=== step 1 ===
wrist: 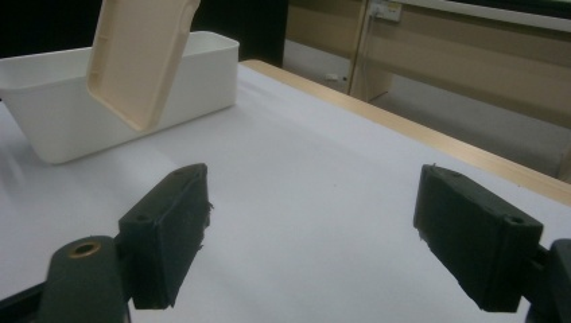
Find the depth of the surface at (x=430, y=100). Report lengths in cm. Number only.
218.5

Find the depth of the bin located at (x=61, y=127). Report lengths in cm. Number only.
30.0

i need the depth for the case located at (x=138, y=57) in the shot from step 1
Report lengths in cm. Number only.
22.9

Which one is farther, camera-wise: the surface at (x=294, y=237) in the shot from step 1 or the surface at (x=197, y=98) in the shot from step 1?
surface at (x=197, y=98) in the shot from step 1

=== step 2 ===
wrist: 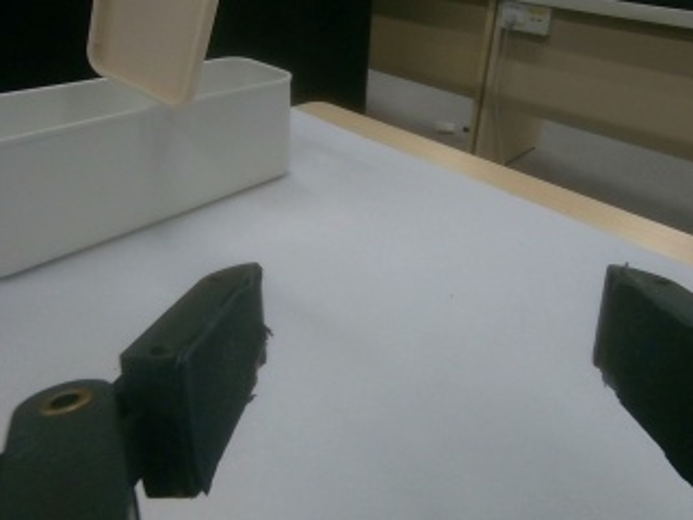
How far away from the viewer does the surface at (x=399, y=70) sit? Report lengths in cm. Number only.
193.5

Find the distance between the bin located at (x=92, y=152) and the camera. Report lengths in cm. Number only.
33.2

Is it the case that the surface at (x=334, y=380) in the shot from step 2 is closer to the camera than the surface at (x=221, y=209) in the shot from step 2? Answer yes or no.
Yes.

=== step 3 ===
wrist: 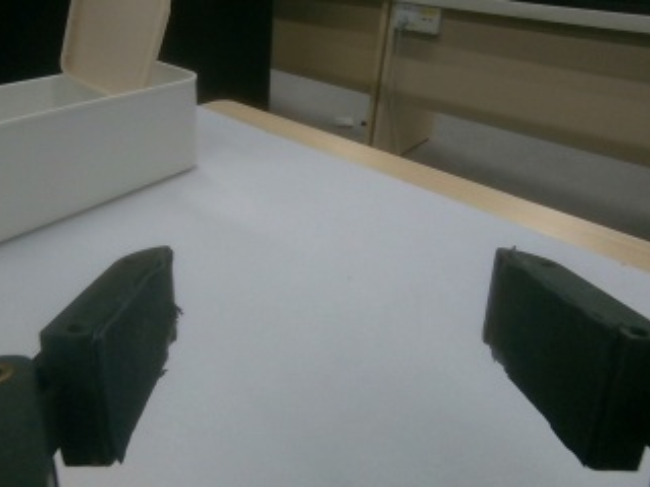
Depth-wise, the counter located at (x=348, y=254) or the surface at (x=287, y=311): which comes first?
surface at (x=287, y=311)

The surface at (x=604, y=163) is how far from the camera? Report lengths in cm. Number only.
219.8

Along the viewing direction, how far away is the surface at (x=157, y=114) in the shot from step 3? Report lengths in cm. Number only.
38.5

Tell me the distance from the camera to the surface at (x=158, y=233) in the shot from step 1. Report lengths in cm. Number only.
6.5

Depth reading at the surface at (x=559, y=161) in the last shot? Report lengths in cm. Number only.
220.8

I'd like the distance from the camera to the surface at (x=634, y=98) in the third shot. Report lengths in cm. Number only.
135.2

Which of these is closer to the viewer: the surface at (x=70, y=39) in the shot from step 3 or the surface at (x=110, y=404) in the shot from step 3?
surface at (x=110, y=404) in the shot from step 3

